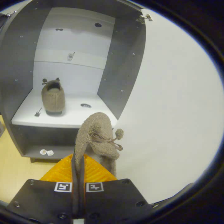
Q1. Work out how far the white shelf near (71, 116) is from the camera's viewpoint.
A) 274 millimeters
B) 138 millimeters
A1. A)

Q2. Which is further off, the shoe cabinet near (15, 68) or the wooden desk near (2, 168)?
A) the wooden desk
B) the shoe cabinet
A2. A)

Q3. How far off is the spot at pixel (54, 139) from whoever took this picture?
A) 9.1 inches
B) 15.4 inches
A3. B)

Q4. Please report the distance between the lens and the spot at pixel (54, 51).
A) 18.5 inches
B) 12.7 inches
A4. B)

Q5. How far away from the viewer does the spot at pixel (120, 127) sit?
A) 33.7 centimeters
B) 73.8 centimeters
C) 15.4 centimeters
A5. A)

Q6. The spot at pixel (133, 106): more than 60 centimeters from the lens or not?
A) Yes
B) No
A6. B)

